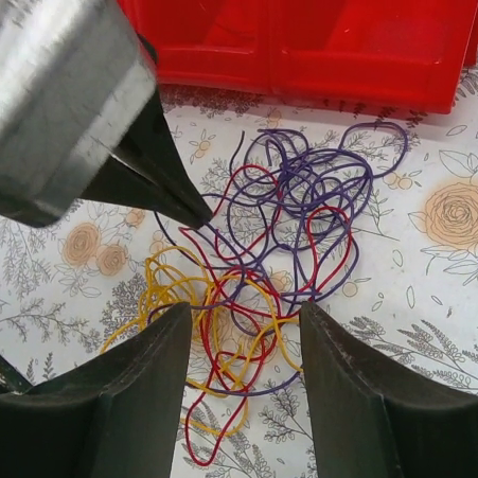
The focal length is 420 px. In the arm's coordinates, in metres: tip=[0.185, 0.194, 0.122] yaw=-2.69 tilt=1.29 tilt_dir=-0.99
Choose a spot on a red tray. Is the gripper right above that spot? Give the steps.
Red tray: pixel (207, 48)
Going straight down, the gripper lands at: (244, 312)
Offset right in the picture ≈ -0.059 m
Offset up in the picture ≈ 0.220 m
Picture right, in the arm's axes = (cos(yaw), sin(yaw)) = (cos(-2.69), sin(-2.69)) = (-0.900, -0.436)
Picture up, in the arm's axes = (-sin(yaw), cos(yaw)) = (0.436, -0.900)
Move = offset right * picture right + offset up * picture up = -0.059 * (-0.900, -0.436) + 0.220 * (0.436, -0.900) = (0.149, -0.172) m
Goal = tip + move = (0.185, 0.194) + (0.149, -0.172) = (0.334, 0.022) m
Distance to move = sqrt(0.149^2 + (-0.172)^2) = 0.228 m
Lined up (within 0.02 m)? 0.228 >= 0.02, so no
